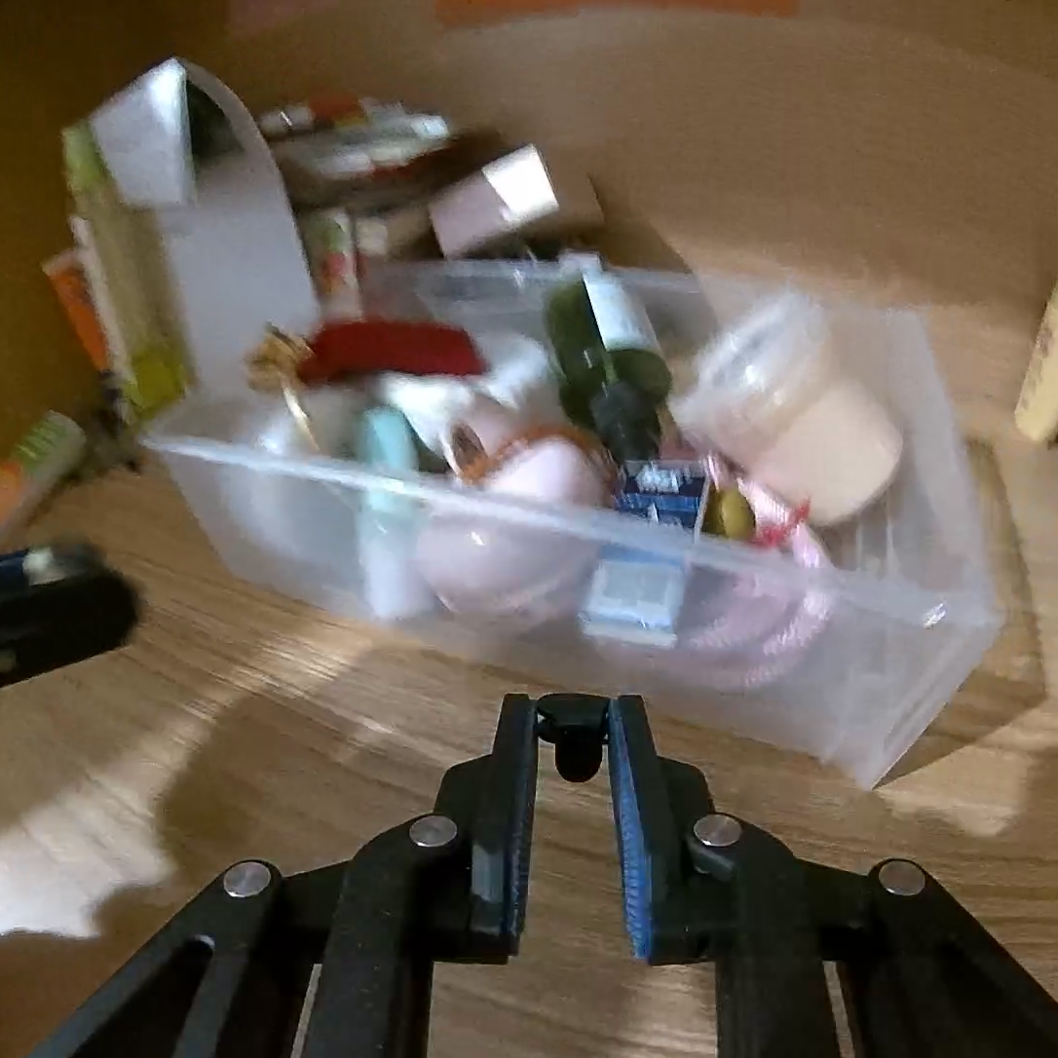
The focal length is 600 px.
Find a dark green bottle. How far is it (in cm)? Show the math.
Position in the image: (615, 379)
Edges: (561, 377), (661, 357)
Span in pixels = sqrt((661 - 561)^2 + (377 - 357)^2) = 102 px
Real span ≈ 3.6 cm
Distance from the camera = focal length * real span / span in pixels = 600 * 3.6 / 102 = 21.2 cm
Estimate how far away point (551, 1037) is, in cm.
11.1
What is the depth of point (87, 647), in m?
0.102
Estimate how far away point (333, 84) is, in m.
0.284
